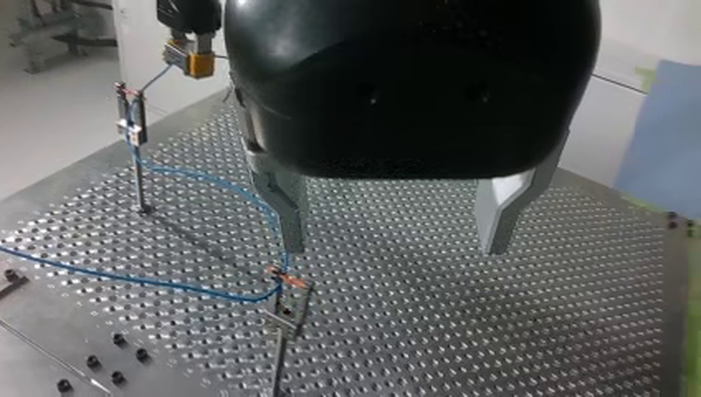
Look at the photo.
- pixel x=235, y=146 depth (from camera): 30 in.
- pixel x=660, y=70 depth (from camera): 46 in.
- pixel x=496, y=291 depth (from camera): 25 in.
